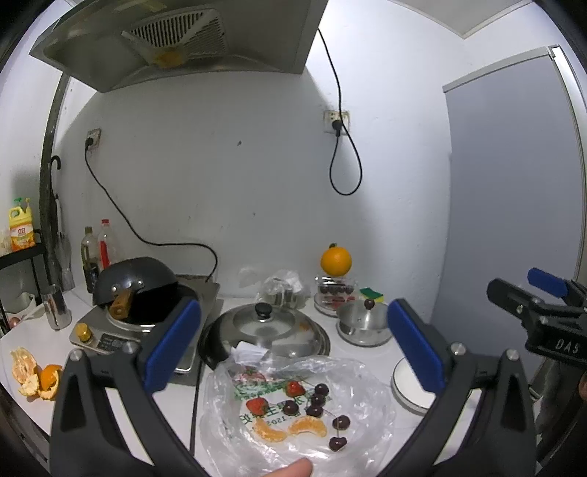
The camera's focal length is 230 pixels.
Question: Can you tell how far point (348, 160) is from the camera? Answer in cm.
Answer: ~74.5 centimeters.

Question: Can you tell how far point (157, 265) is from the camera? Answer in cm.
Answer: ~57.6 centimeters.

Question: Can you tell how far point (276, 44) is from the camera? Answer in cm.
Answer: ~49.4 centimeters.

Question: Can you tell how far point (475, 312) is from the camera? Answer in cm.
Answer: ~47.1 centimeters.

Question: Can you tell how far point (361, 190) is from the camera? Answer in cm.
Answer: ~76.8 centimeters.

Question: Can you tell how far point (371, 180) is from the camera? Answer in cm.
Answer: ~76.6 centimeters.

